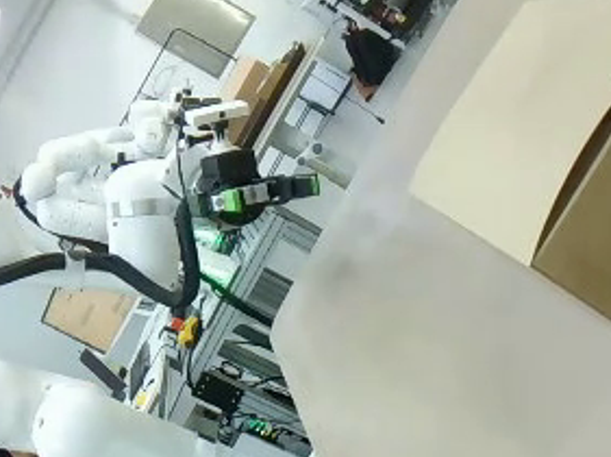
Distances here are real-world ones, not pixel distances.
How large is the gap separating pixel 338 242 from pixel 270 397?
163.3 cm

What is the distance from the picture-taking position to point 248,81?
2.708 meters

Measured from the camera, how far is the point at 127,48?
604.4 cm

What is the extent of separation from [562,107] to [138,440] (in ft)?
2.110

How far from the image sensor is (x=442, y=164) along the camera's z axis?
0.571 metres

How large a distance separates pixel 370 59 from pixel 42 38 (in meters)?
2.646

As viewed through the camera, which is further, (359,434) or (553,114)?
(359,434)

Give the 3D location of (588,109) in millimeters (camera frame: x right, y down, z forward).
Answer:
(150, -67, 402)

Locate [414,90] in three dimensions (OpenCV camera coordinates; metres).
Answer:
(0.149, -0.195, 1.085)

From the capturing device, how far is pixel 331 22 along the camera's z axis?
20.151 feet

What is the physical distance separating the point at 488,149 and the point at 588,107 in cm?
10.5

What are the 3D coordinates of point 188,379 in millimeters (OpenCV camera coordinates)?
(-368, 459, 2382)

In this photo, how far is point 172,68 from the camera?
610.8 cm

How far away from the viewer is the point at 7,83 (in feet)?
19.408

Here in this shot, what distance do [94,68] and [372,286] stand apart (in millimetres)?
5630

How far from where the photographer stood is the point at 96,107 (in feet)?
19.833

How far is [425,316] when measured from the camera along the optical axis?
26.79 inches

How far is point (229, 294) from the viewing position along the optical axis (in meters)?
2.331

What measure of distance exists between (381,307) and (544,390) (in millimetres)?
336
